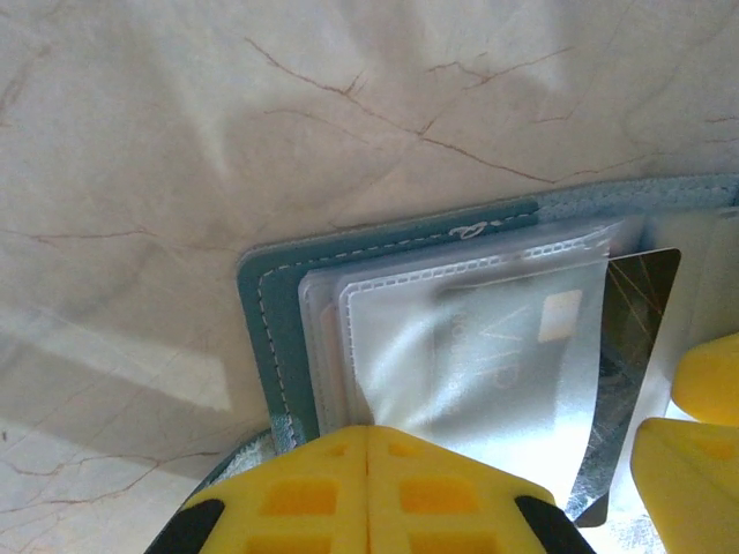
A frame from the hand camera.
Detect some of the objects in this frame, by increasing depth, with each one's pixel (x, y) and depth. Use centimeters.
teal card wallet: [269, 277]; 7.8 cm
dark plastic card: [637, 286]; 9.2 cm

